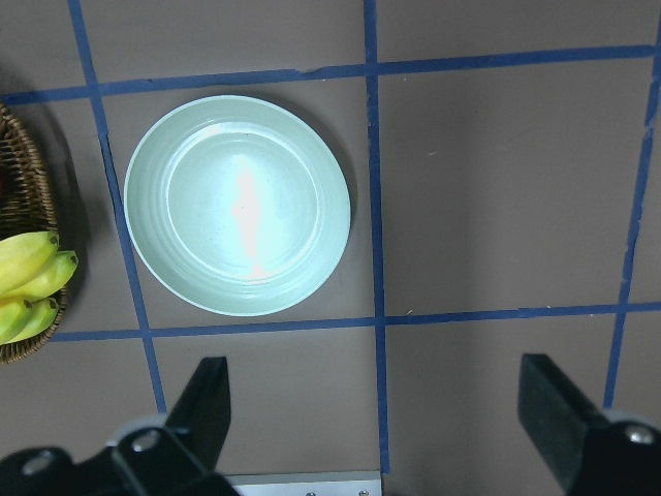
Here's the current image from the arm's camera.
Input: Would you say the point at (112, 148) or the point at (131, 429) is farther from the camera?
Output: point at (131, 429)
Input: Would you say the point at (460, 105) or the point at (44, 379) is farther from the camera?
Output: point at (44, 379)
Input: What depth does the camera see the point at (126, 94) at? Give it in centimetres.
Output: 41.3
